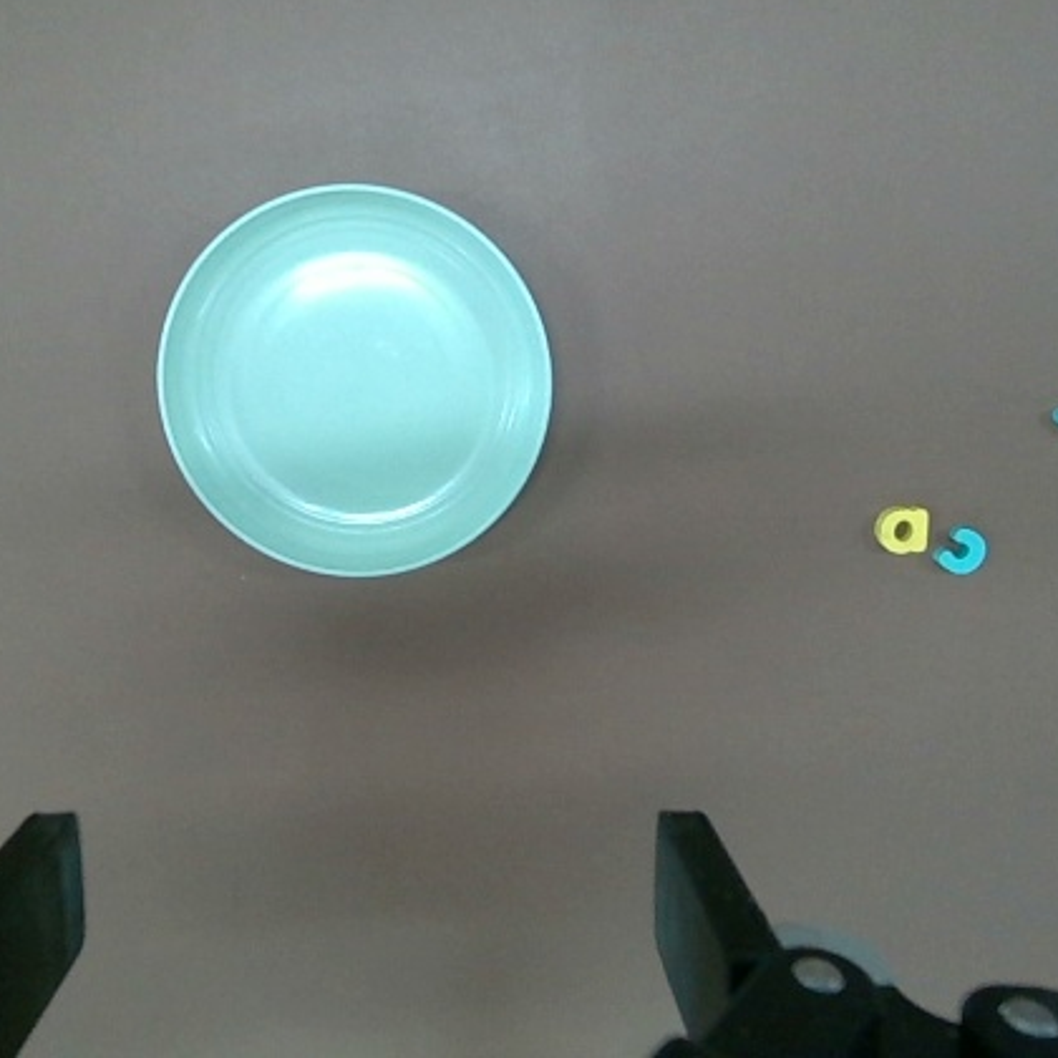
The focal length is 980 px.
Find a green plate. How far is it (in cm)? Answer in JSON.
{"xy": [356, 381], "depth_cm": 50.8}
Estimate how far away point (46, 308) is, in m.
0.510
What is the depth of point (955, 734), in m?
0.544
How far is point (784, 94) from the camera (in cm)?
48.2
